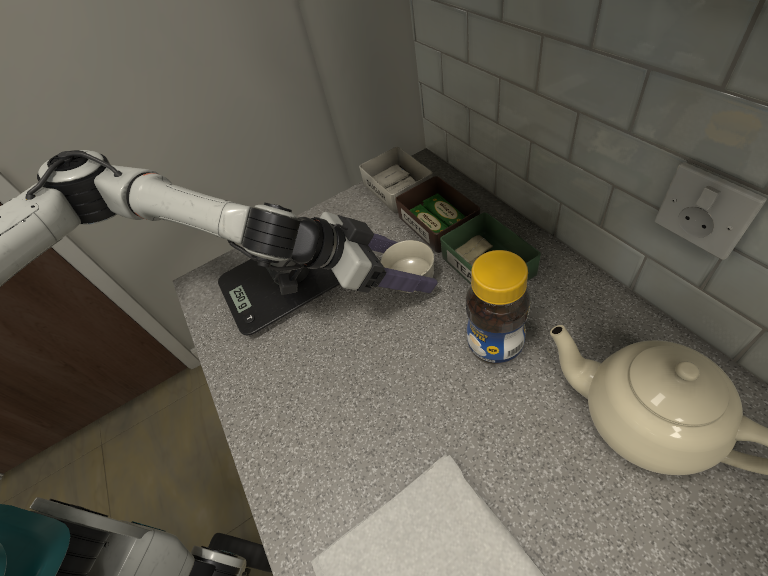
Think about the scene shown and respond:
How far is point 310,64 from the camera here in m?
1.29

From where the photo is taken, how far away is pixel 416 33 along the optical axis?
2.489 ft

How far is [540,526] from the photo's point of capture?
462mm

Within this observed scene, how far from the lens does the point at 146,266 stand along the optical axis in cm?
142.0

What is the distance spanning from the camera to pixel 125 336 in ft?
5.08

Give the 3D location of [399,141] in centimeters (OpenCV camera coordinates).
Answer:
(4.0, -37.8, 106.9)

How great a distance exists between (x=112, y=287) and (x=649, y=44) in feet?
5.07

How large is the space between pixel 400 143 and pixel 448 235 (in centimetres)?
46.8

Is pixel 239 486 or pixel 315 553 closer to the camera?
pixel 315 553

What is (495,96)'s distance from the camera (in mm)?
664

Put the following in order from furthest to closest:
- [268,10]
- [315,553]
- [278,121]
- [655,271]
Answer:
[278,121]
[268,10]
[655,271]
[315,553]

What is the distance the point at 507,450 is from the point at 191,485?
54.56 inches

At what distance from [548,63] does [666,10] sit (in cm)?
15.9

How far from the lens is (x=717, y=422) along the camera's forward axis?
39.4 centimetres

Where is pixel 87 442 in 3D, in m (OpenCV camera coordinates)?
(-1.199, 0.625, 1.674)

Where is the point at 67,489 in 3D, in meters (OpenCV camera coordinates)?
(-1.195, 0.761, 1.563)

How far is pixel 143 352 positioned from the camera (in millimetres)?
1636

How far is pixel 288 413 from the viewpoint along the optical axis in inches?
23.66

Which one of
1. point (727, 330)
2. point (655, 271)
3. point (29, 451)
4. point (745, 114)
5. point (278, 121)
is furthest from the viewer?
point (29, 451)

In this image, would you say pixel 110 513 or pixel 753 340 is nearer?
pixel 753 340

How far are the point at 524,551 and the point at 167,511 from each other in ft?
4.72

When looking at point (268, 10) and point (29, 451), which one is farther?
point (29, 451)

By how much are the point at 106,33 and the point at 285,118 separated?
50.1cm
